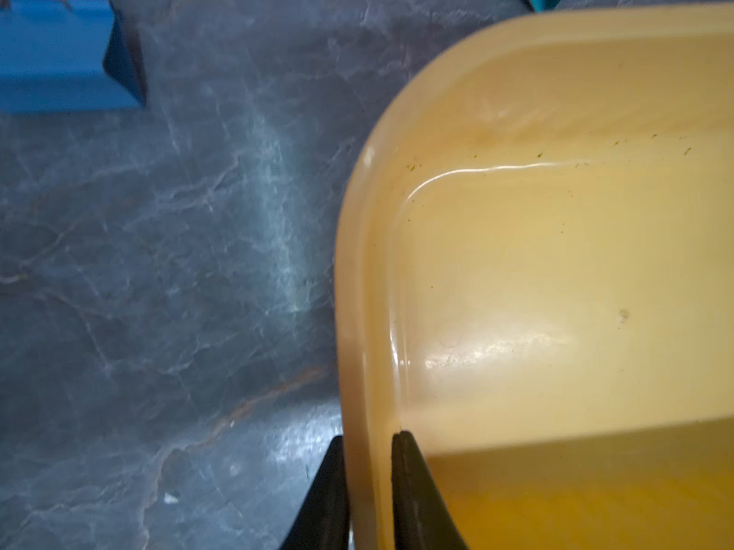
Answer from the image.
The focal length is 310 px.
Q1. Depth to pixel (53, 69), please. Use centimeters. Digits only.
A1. 10.6

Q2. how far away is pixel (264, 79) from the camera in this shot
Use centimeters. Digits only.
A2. 13.6

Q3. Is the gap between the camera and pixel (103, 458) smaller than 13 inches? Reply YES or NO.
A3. YES

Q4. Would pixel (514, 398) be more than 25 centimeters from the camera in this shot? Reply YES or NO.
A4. NO

